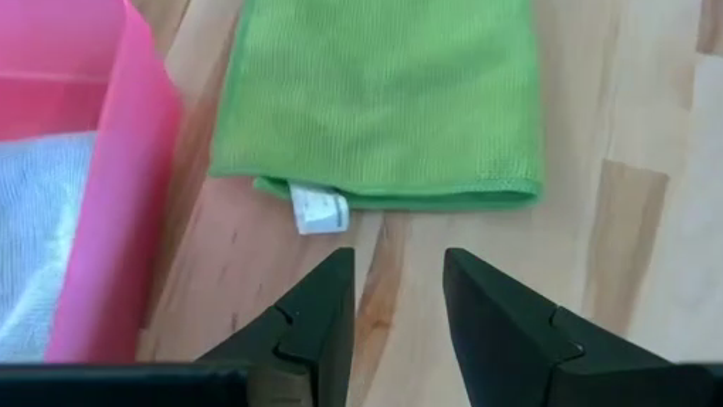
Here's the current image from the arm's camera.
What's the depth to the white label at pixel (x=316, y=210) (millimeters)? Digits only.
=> 207
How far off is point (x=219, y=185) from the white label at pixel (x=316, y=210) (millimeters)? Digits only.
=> 51
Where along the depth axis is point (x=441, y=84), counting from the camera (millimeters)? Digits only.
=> 228
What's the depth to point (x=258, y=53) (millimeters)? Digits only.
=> 222
